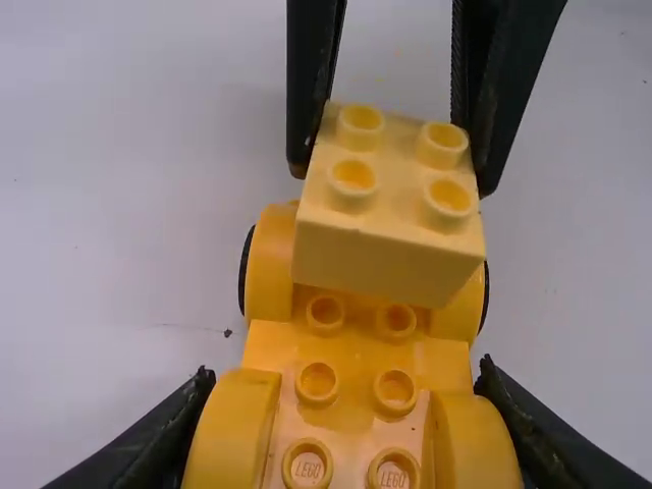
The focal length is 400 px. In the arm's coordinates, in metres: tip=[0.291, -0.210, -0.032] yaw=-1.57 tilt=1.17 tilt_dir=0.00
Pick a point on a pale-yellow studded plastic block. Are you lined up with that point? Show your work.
Pale-yellow studded plastic block: at (387, 256)
Spot straight below the gripper: (336, 392)
Offset right in the picture ≈ 0.010 m
Offset up in the picture ≈ 0.009 m
Picture right, in the arm's axes = (cos(yaw), sin(yaw)) = (cos(-1.57), sin(-1.57)) = (0.001, -1.000)
Picture up, in the arm's axes = (-sin(yaw), cos(yaw)) = (1.000, 0.001)
Move = offset right × picture right + offset up × picture up = 0.010 × (0.001, -1.000) + 0.009 × (1.000, 0.001) = (0.009, -0.010) m
Goal = tip + move = (0.291, -0.210) + (0.009, -0.010) = (0.300, -0.220) m
Length of the move = √(0.009² + (-0.010)²) = 0.013 m
Lined up (within 0.02 m)? 0.013 < 0.02, so yes
